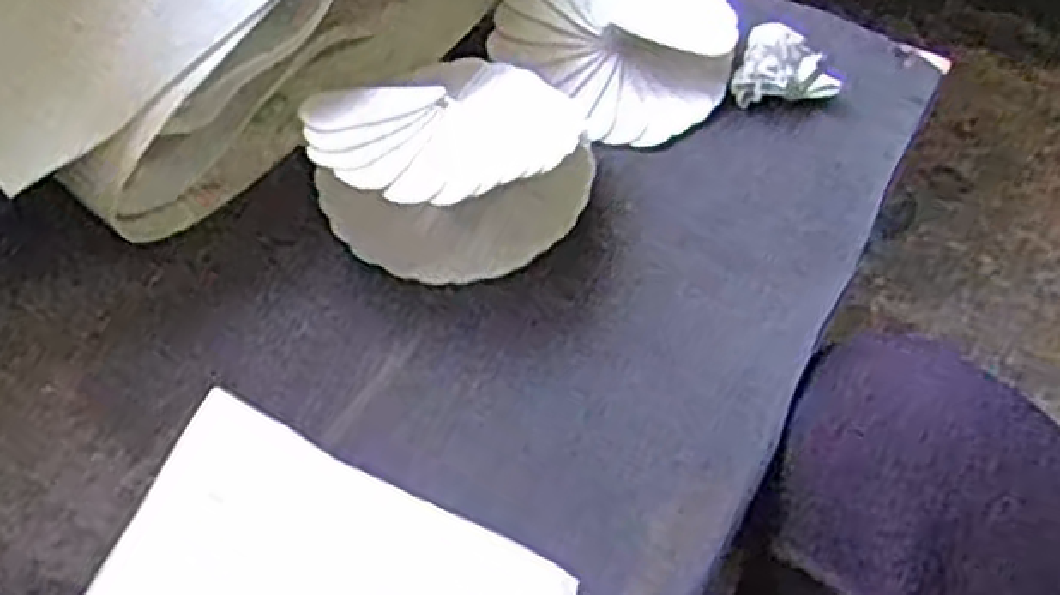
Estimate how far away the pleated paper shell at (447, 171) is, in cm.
58.5
